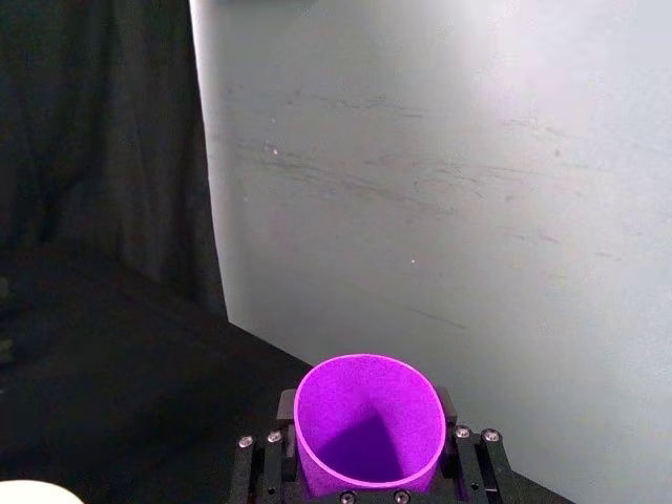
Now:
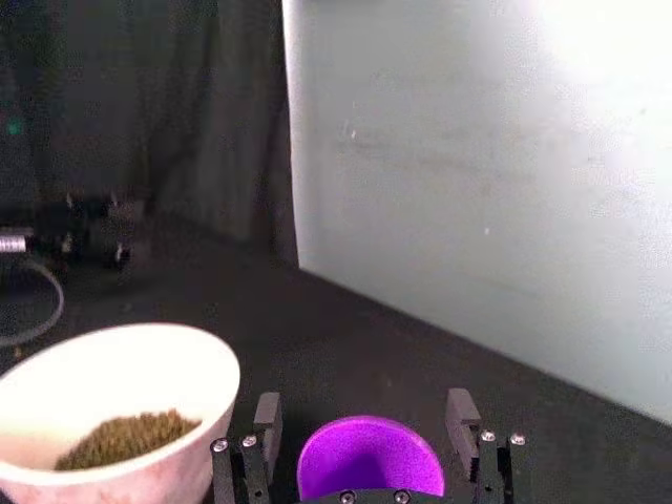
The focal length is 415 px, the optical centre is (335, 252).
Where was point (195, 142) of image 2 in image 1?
[97, 159]
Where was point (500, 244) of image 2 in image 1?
[425, 275]
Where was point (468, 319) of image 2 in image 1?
[396, 348]
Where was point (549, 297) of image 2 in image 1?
[473, 330]
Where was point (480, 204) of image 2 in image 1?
[405, 234]
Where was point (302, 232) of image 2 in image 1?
[226, 251]
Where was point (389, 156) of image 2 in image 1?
[312, 179]
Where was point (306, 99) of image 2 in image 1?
[223, 110]
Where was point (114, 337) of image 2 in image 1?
out of view
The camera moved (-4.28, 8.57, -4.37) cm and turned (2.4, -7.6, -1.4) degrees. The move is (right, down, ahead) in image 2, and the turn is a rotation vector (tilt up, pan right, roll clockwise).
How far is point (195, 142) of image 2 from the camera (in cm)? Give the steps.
In image 1: (97, 159)
Lens distortion: small
Without the rotation = (97, 159) rotated by (-2.4, 7.6, 1.4) degrees = (169, 178)
Parallax in y = 178 - 142 = 36 px
Pixels from centre = 178 - 252 = -74 px
Depth = (focal length * move down - pixels from centre * move ahead) / parallax = (415 * 8.57 - (-74) * (-4.37)) / 36 = (3556.55 - 323.38) / 36 = 3233.17 / 36 = 89.8 cm
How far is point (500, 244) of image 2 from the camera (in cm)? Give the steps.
In image 1: (425, 275)
Lens distortion: small
Without the rotation = (425, 275) rotated by (-2.4, 7.6, 1.4) degrees = (484, 297)
Parallax in y = 297 - 244 = 53 px
Pixels from centre = 297 - 252 = 45 px
Depth = (focal length * move down - pixels from centre * move ahead) / parallax = (415 * 8.57 - 45 * (-4.37)) / 53 = (3556.55 - (-196.65)) / 53 = 3753.2 / 53 = 70.8 cm
